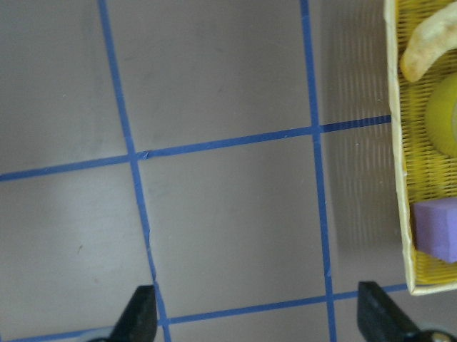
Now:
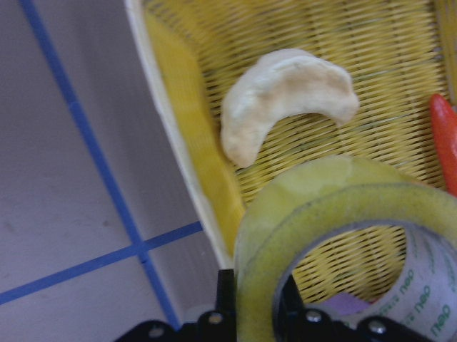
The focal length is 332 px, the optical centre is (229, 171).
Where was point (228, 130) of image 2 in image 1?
[414, 48]
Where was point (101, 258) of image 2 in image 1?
[287, 130]
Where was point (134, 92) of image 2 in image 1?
[345, 13]
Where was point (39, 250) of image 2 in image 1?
[249, 114]
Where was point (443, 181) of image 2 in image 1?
out of view
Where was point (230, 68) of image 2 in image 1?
[417, 9]
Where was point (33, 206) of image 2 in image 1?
[255, 81]
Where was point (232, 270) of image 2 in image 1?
on the gripper
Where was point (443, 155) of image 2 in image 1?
out of view
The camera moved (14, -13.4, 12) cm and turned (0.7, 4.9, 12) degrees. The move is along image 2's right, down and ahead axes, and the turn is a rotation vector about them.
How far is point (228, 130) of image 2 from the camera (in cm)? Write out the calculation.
In image 1: (414, 48)
Lens distortion: small
With the camera's turn undone = (414, 48) rotated by (-0.7, -4.9, -12) degrees = (350, 26)
Shift in x = 350 − 228 = 122 px
Pixels from centre = 350 − 229 = 121 px
Depth = (focal length × move right − pixels from centre × move ahead) ÷ shift = (332 × 14 − 121 × 12) ÷ 122 = (4648 − 1452) ÷ 122 = 3196 ÷ 122 = 26.2 cm
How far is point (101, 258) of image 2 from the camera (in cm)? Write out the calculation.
In image 1: (287, 130)
Lens distortion: small
With the camera's turn undone = (287, 130) rotated by (-0.7, -4.9, -12) degrees = (249, 126)
Shift in x = 249 − 101 = 148 px
Pixels from centre = 249 − 229 = 20 px
Depth = (focal length × move right − pixels from centre × move ahead) ÷ shift = (332 × 14 − 20 × 12) ÷ 148 = (4648 − 240) ÷ 148 = 4408 ÷ 148 = 29.8 cm
